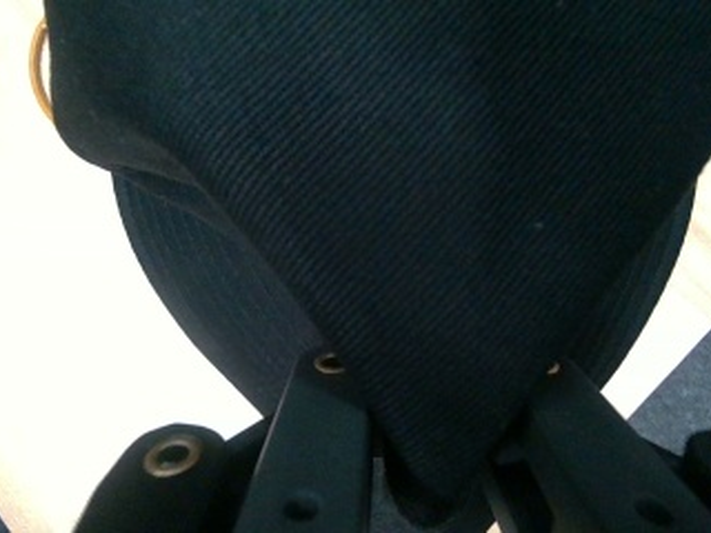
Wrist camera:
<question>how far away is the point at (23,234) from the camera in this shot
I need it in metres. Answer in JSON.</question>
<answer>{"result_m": 0.321}</answer>
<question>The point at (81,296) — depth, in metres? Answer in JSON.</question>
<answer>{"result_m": 0.313}</answer>
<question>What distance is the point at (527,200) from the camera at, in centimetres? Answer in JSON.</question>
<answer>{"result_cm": 6.6}</answer>
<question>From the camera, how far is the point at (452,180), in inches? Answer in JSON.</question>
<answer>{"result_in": 2.6}</answer>
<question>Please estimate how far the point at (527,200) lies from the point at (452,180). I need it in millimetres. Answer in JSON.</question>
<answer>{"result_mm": 11}</answer>
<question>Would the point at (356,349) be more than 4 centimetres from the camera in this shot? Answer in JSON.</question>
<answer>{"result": true}</answer>
